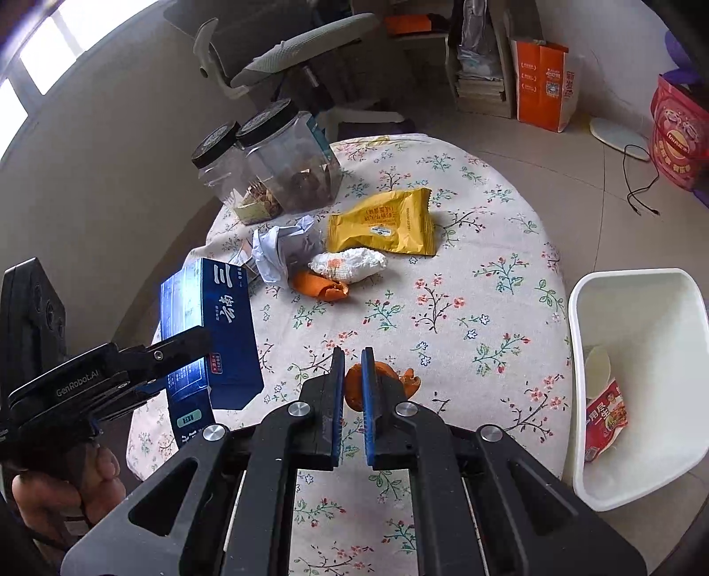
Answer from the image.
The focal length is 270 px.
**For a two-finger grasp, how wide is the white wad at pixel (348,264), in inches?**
1.4 in

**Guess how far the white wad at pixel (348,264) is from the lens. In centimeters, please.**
28.5 cm

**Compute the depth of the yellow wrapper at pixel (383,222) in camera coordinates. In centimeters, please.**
30.9 cm

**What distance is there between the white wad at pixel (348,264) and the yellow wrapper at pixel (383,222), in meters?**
0.070 m

